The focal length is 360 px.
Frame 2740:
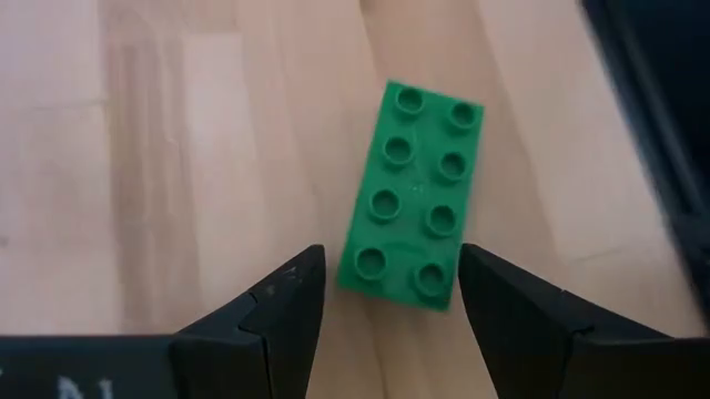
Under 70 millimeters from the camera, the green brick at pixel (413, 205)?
Nope
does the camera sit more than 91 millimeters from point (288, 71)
Yep
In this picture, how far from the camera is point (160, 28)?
123 millimeters
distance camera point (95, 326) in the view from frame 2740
101 millimeters
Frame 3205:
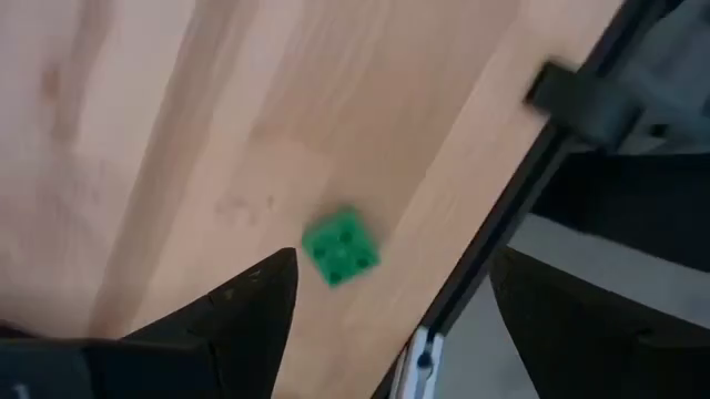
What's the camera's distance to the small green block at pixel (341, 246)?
193 millimeters
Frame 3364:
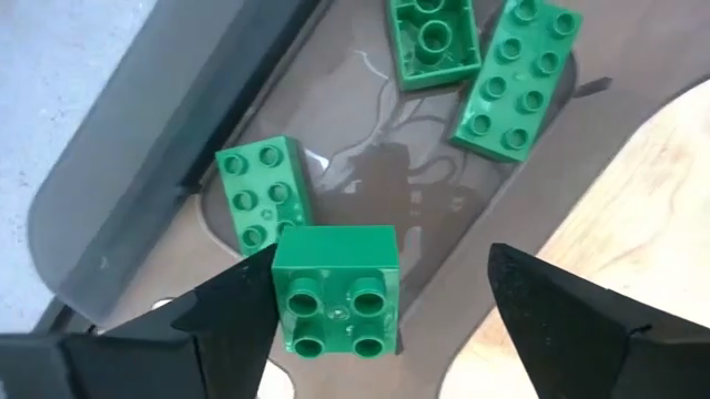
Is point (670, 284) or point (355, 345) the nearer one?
Point (355, 345)
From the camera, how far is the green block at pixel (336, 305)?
92 millimeters
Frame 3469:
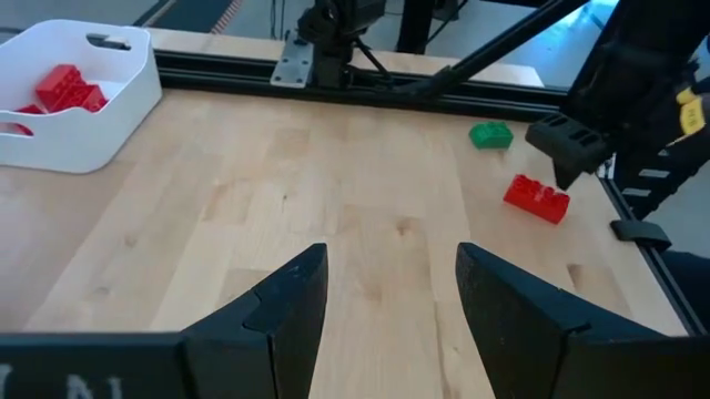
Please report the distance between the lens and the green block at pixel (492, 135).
466 millimeters
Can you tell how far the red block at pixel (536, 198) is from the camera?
393 millimeters
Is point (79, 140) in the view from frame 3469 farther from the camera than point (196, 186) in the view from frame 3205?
Yep
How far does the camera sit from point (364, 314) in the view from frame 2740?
107 millimeters
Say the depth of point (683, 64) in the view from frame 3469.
277 millimeters
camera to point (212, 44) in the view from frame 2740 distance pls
123 millimeters
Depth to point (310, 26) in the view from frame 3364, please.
162 millimeters
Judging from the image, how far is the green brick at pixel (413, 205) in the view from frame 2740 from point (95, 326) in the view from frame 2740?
95 millimeters
